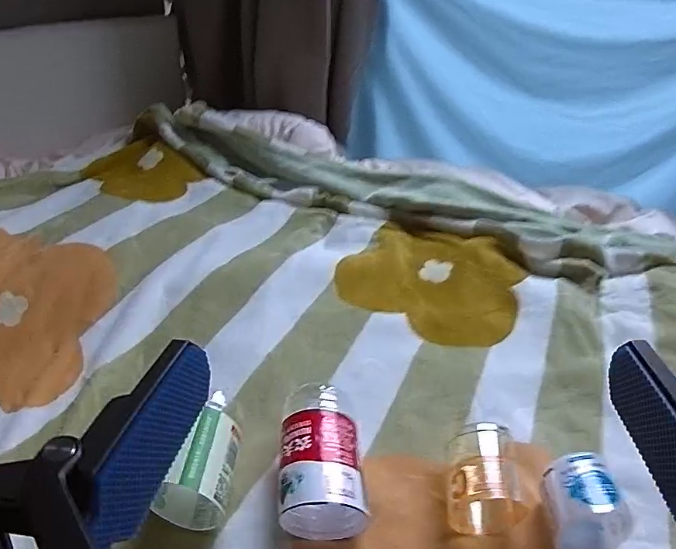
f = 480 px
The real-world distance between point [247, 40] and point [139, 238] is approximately 65.2 cm.
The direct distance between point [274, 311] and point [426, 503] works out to 28.8 cm.
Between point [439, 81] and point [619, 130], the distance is 45.9 cm.
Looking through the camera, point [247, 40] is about 103.1 cm away.
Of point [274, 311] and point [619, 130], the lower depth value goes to point [274, 311].
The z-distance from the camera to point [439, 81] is 108.2 cm.
